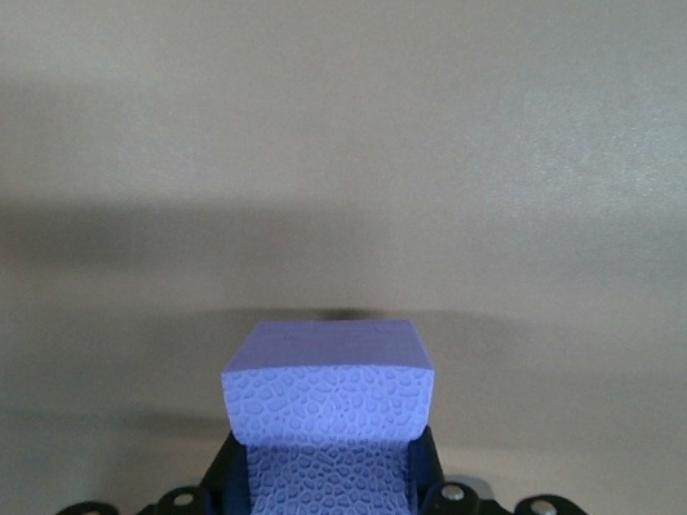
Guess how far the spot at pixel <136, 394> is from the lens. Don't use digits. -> two hundred forty-eight millimetres
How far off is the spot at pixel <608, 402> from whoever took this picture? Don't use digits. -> two hundred thirty-one millimetres
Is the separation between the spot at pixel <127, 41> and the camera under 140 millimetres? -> nope
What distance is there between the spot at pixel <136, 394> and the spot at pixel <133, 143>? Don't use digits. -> one hundred twenty-one millimetres
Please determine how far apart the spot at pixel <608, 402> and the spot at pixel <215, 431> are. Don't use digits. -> one hundred ninety-one millimetres
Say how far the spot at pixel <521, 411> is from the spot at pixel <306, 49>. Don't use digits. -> one hundred ninety-four millimetres
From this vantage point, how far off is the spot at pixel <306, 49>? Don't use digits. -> two hundred twenty-three millimetres
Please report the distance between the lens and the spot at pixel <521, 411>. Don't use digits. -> two hundred thirty-four millimetres
